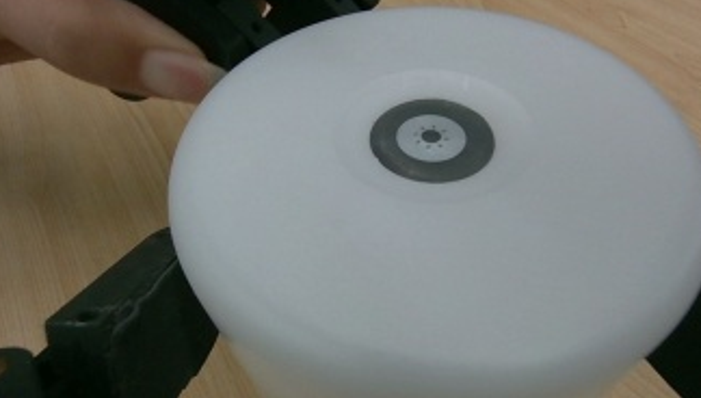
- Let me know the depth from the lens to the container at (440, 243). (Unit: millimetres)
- Estimated at 56 mm.
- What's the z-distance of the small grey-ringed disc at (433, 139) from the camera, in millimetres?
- The depth is 67 mm.
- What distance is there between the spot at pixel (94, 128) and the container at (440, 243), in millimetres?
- About 275 mm, straight-line.
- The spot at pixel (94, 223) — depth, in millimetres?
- About 230 mm from the camera.
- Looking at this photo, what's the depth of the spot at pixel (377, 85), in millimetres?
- Looks like 77 mm.
